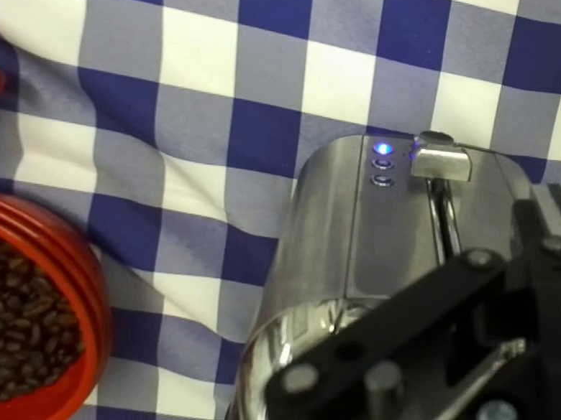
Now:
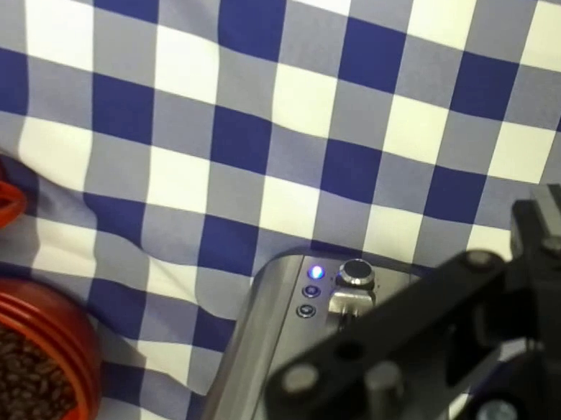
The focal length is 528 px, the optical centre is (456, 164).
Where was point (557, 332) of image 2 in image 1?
on the gripper
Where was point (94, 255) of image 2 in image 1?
[94, 162]
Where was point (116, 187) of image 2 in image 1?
[120, 60]
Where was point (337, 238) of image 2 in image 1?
[398, 120]
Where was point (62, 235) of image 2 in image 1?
[51, 136]
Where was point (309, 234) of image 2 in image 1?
[364, 117]
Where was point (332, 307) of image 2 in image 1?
[416, 171]
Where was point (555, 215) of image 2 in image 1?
on the gripper
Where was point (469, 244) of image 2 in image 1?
[556, 122]
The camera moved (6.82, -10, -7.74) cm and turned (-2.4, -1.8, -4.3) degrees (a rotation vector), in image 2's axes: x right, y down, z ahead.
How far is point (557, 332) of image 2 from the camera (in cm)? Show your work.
In image 1: it moves with the camera, so can't triangulate
Depth by eye ≈ 9.1 cm
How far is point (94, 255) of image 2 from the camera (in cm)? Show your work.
In image 1: (94, 162)
Lens distortion: small
With the camera's turn undone = (94, 162) rotated by (2.4, 1.8, 4.3) degrees = (119, 114)
Parallax in y = 114 - 255 = -141 px
Pixels from centre = 114 - 164 = -50 px
Depth = (focal length × move down - pixels from centre × move ahead) / parallax = (528 × (-10) - (-50) × (-7.74)) / (-141) = (-5280 - 387) / (-141) = -5667 / (-141) = 40.2 cm
